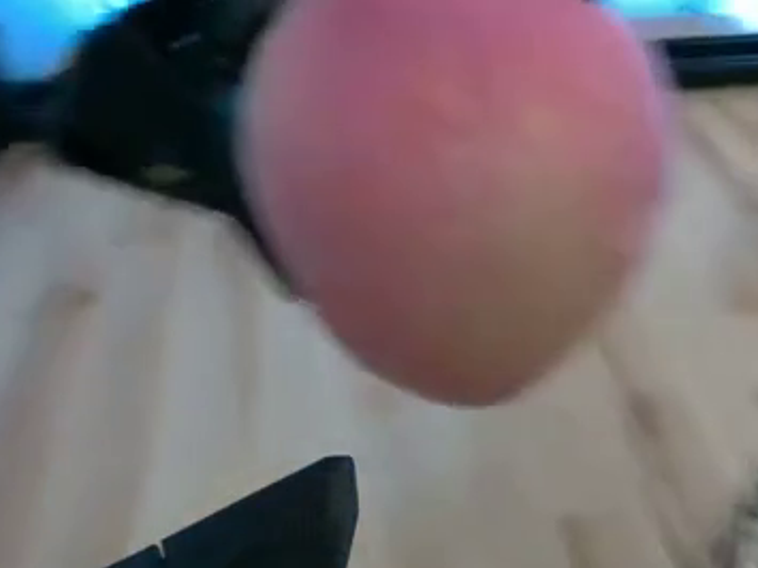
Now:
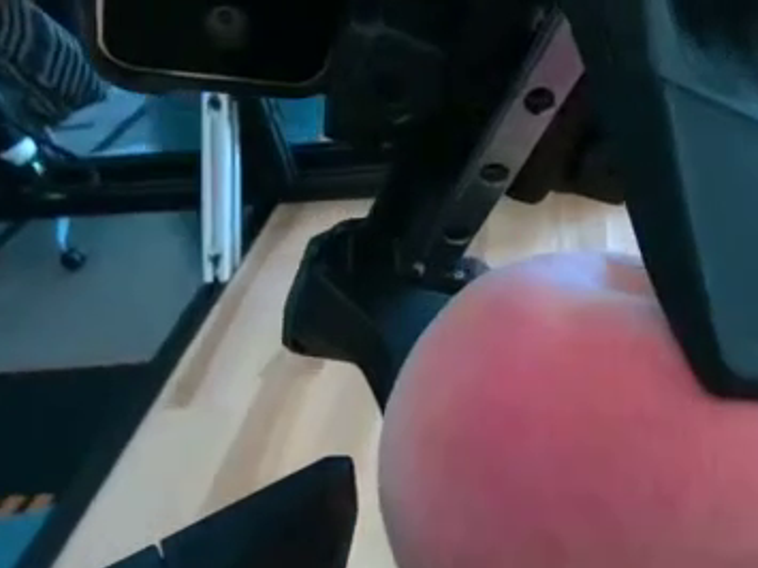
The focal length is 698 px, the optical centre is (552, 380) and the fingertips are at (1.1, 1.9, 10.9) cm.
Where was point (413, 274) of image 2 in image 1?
[219, 66]
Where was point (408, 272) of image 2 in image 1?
[215, 65]
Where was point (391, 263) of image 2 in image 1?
[199, 60]
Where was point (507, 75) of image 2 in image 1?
out of view
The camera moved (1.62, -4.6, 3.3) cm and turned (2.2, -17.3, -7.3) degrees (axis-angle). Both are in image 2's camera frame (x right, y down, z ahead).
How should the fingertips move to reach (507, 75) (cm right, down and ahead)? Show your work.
Match in image 1: out of view, so can't triangulate
Depth ≈ 13.3 cm
Right of the camera = (x - centre x) * depth / focal length = (507 - 552) * 13.3 / 698 = -0.9 cm
Down from the camera = (y - centre y) * depth / focal length = (75 - 380) * 13.3 / 698 = -5.8 cm
From the fingertips = (right, down, depth) - fingertips = (-0.9, -5.8, 13.3) - (1.1, 1.9, 10.9) = (-2.0, -7.7, 2.4) cm
Is that point where the fingertips would close? no
